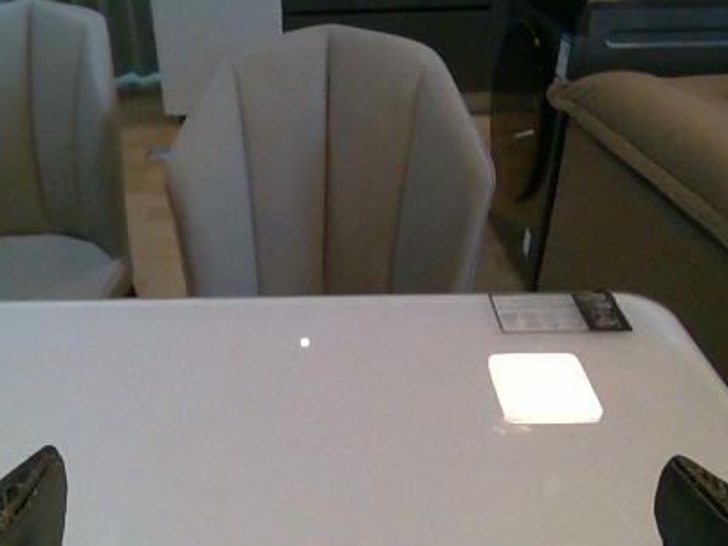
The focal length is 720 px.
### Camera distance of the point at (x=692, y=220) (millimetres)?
Somewhere near 1333 mm.

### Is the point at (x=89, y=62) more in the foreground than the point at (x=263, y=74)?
no

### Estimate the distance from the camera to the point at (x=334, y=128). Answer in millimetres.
Depth: 1038 mm.

